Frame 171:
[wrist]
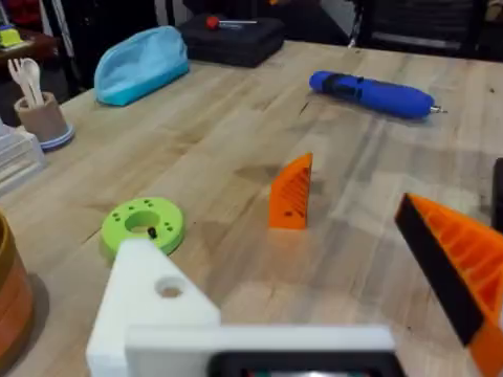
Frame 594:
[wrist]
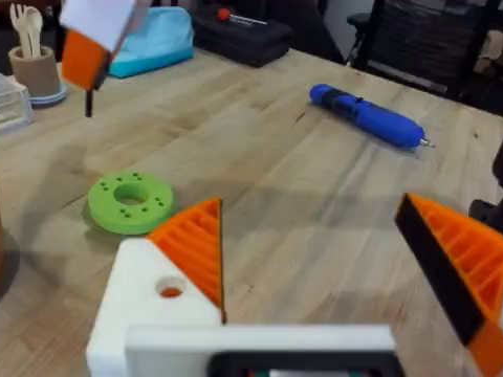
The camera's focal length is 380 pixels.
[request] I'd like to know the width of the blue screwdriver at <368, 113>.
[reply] ~0.044 m
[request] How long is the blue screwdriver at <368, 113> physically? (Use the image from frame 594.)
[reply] ~0.212 m
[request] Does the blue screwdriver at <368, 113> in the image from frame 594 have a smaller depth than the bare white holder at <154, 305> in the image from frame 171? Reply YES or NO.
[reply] NO
